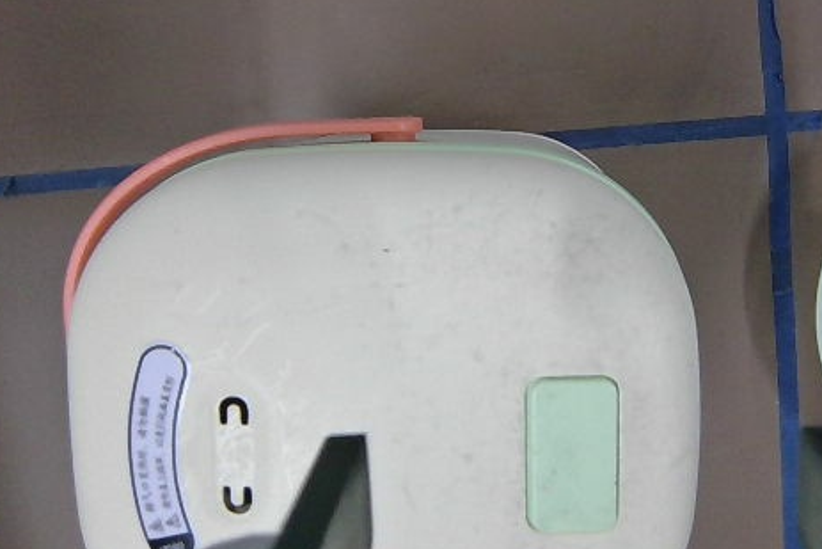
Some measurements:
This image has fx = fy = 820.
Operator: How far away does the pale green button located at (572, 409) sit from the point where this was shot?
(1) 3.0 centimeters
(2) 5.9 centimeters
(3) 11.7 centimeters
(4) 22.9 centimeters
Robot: 4
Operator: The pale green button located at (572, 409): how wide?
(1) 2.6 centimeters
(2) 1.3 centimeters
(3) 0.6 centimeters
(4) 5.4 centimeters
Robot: 1
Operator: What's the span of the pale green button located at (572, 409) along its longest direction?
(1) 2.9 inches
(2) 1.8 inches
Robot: 2
